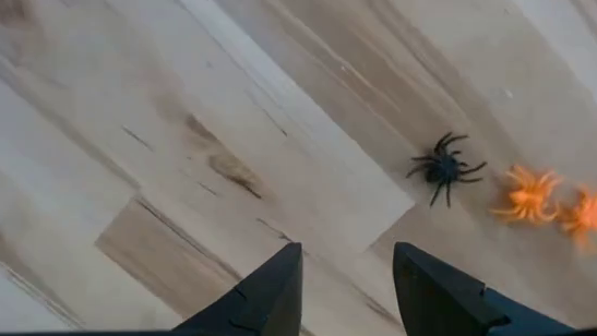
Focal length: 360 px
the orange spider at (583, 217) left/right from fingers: 11.6 centimetres right
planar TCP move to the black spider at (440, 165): 4.5 centimetres right, 1.1 centimetres up
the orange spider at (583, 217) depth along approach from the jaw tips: 5.9 centimetres
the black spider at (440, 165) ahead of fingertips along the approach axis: 6.4 centimetres
